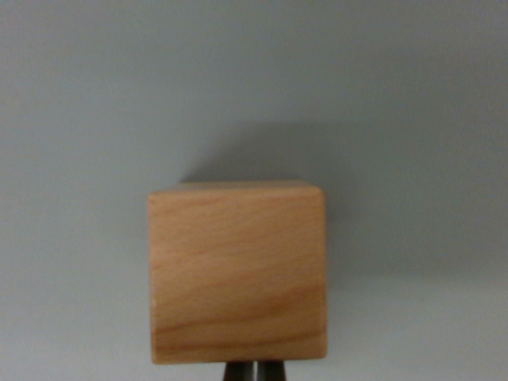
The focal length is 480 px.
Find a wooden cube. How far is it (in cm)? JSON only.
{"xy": [236, 273], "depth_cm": 11.3}
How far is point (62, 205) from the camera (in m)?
0.160
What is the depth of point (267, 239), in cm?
11.3
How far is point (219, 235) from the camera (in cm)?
11.3
